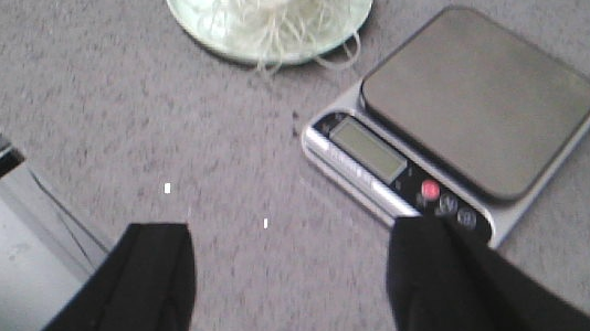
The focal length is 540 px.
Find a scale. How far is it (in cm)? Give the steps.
Pixel: (462, 124)
Opposite edges: (377, 66), (539, 192)
Apparent size = √((539 - 377)² + (192 - 66)²) = 205 px
True size ≈ 14.1 cm
Depth = focal length × true size / apparent size = 540 × 14.1 / 205 = 37.1 cm
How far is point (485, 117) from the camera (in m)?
0.389
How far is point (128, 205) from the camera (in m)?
0.372
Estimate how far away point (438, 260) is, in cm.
10.2
